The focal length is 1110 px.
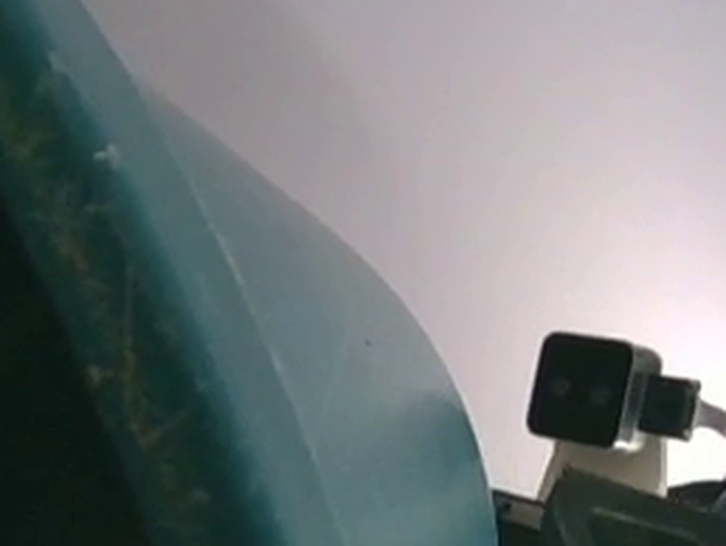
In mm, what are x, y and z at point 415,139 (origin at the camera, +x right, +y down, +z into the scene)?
(33, -83, 702)

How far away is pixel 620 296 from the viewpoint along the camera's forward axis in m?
0.774

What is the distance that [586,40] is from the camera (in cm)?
71.5

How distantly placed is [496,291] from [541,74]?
0.144 meters

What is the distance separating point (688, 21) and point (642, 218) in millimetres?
131

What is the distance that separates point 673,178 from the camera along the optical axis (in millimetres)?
759

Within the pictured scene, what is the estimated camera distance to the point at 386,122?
2.275ft

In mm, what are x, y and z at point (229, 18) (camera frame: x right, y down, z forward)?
(-77, -146, 651)

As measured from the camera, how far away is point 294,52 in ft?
2.188

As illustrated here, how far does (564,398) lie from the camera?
429 millimetres

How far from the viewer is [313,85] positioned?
2.215ft

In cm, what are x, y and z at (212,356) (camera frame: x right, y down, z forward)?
(-0.8, 0.5, 6.1)

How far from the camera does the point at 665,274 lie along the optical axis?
0.778m

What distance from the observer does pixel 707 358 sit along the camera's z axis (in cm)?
80.3
